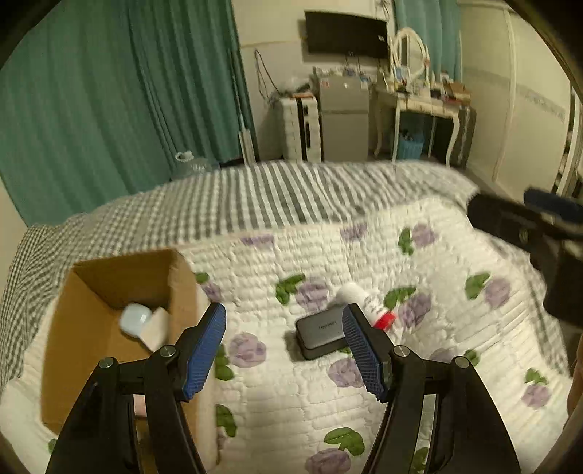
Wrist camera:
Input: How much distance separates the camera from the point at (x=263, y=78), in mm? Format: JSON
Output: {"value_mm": 1501}
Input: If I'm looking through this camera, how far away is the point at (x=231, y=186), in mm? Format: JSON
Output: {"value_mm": 405}
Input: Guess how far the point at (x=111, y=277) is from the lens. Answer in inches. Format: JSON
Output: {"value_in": 8.9}
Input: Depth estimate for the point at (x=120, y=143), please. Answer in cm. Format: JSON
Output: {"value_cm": 116.3}
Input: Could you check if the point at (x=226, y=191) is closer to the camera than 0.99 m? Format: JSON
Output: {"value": true}
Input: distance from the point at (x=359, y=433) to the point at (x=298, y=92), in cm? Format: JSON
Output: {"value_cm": 177.3}
